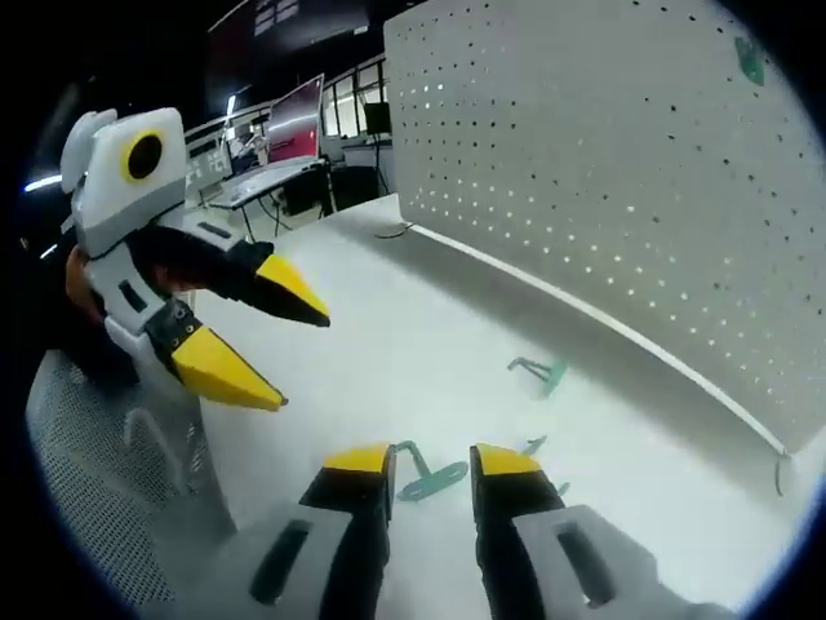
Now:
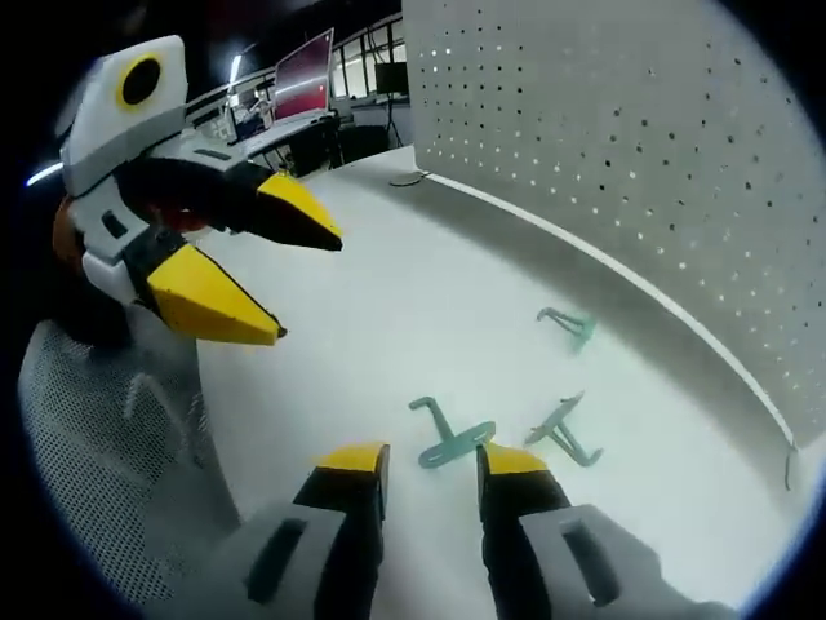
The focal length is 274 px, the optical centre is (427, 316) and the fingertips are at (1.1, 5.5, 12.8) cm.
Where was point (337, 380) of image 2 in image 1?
[329, 424]
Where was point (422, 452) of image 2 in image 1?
[404, 487]
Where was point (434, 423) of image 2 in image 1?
[414, 462]
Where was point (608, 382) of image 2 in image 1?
[577, 423]
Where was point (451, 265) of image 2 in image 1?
[430, 320]
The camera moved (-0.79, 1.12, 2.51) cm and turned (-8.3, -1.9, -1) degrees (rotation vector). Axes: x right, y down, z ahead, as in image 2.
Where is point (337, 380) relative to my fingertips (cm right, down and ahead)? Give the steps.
Same point in image 1: (329, 424)
Lens distortion: small
Corrected for the turn = (329, 424) rotated by (8.3, 1.9, 1) degrees = (342, 378)
Disparity in x = 342 - 337 = 5 px, too small to triangulate
Depth by eye ≈ 17.4 cm
Right of the camera ≈ -6.1 cm
Down from the camera ≈ 4.3 cm
Offset = (right, down, depth) - fingertips = (-6.1, 4.3, 17.4) - (1.1, 5.5, 12.8) = (-7.2, -1.2, 4.6) cm
If I closed now, would that point be between the fingertips? no
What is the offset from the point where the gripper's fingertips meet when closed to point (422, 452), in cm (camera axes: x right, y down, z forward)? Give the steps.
Same point in image 1: (404, 487)
Lens distortion: too large to triangulate
Depth by eye ≈ 14.0 cm
Right of the camera ≈ -0.3 cm
Down from the camera ≈ 7.6 cm
Offset = (right, down, depth) - fingertips = (-0.3, 7.6, 14.0) - (1.1, 5.5, 12.8) = (-1.4, 2.1, 1.2) cm
If I closed now, would that point be between the fingertips? no
